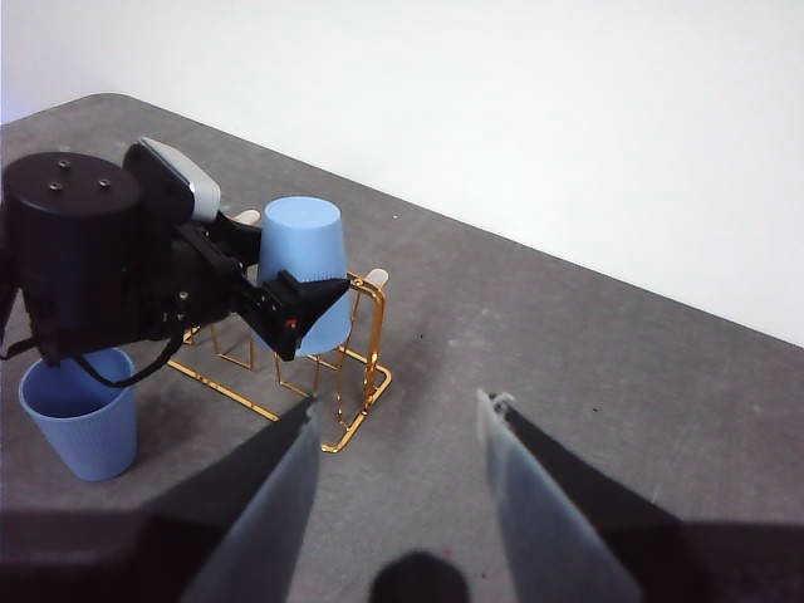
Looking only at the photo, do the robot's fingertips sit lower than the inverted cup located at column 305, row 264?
yes
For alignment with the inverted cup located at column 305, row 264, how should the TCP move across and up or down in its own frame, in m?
0.068 to the left; 0.039 down
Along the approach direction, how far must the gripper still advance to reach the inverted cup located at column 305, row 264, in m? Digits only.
0.236
